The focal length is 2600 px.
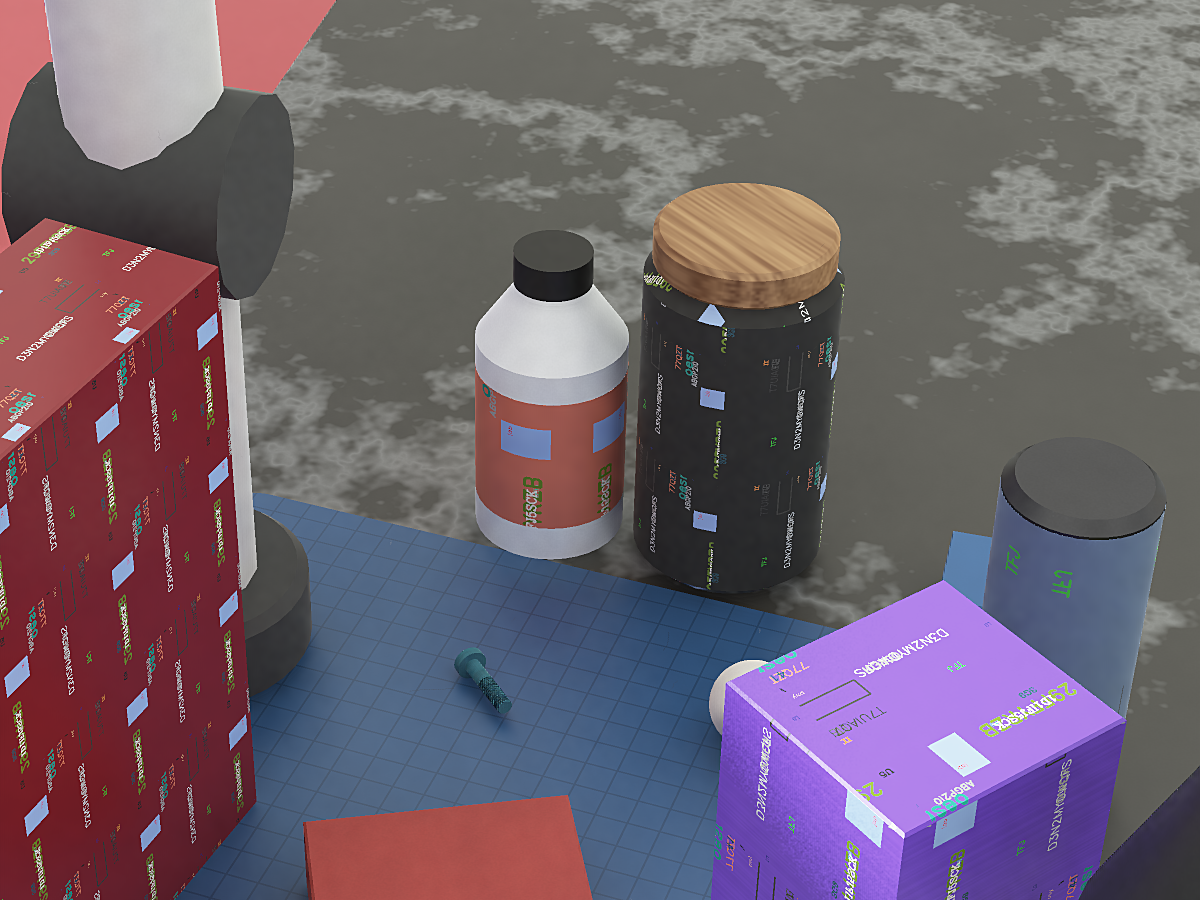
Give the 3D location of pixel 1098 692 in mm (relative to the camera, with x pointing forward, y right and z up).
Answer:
(857, 164, -80)

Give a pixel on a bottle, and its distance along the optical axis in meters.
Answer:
(550, 405), 0.969 meters

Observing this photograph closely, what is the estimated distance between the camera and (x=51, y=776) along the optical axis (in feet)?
2.49

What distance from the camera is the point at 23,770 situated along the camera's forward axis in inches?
29.30

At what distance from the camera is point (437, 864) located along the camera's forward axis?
2.740 feet

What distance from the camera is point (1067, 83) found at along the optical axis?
1.35 metres

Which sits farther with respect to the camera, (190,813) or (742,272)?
(742,272)

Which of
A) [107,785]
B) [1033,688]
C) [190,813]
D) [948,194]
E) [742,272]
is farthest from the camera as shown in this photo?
[948,194]

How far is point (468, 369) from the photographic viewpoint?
3.668ft

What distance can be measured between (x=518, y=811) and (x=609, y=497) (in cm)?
18.5

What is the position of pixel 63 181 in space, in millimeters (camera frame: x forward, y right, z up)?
(824, -170, 85)

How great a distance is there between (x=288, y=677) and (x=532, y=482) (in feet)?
0.39

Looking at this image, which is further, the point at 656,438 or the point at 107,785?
the point at 656,438

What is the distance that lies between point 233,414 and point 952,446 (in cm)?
33.1

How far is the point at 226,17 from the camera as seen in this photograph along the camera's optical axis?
331.7 centimetres

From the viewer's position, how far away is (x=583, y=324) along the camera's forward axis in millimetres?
965

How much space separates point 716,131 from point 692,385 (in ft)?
1.25

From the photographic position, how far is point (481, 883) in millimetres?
829
